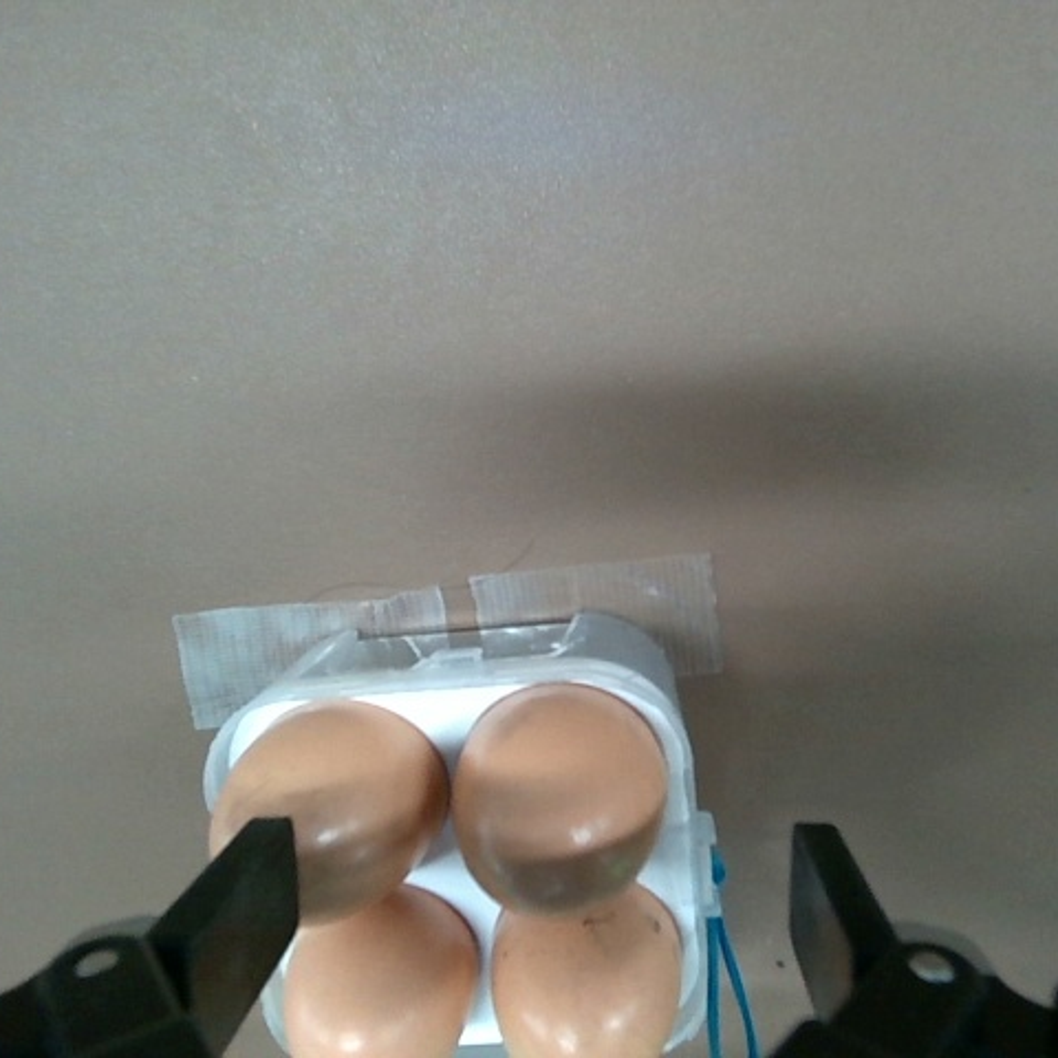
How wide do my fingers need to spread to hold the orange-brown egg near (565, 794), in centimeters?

4.1 cm.

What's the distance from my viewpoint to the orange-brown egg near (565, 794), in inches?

6.1 in.

